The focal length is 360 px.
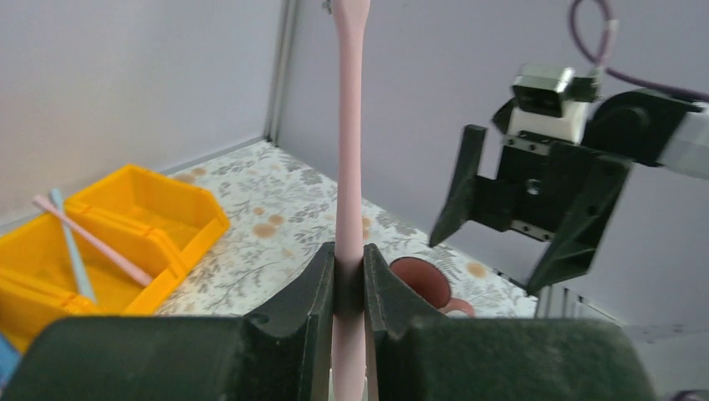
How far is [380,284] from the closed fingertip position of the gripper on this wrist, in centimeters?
5.2

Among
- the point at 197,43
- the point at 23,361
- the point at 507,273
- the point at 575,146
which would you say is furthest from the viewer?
the point at 507,273

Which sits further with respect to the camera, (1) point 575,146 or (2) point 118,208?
(2) point 118,208

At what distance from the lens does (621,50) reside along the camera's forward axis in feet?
1.816

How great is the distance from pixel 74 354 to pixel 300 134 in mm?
920

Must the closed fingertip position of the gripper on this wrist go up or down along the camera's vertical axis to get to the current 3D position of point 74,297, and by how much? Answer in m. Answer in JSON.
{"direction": "down", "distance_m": 0.078}

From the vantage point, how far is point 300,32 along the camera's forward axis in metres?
0.812

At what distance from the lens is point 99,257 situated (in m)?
0.495

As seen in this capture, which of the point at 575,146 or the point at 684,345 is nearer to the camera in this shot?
the point at 575,146

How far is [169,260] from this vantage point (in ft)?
1.548

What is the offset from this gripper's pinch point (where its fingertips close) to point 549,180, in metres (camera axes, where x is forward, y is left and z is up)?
(0.167, -0.173, 0.040)

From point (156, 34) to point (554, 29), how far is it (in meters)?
0.652

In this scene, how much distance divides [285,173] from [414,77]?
0.346 meters

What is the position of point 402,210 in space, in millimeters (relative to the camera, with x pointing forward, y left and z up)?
(808, -103, -13)

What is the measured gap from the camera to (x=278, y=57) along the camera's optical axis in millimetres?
844

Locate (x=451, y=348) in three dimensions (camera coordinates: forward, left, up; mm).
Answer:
(32, -9, -13)

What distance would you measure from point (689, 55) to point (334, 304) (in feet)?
2.229

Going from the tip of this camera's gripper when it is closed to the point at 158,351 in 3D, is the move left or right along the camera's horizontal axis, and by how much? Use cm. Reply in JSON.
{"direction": "left", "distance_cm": 1.6}

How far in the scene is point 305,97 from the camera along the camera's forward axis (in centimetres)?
87.2

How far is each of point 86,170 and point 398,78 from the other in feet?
1.942

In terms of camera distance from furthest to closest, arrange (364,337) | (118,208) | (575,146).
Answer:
1. (118,208)
2. (575,146)
3. (364,337)

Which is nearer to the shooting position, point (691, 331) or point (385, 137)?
point (691, 331)

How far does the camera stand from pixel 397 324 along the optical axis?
7.2 centimetres

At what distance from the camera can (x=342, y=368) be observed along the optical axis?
4.83 inches

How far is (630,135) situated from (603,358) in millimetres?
364

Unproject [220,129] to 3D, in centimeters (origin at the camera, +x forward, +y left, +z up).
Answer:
(80.5, 30.6, 17.0)

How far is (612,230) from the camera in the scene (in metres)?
0.655
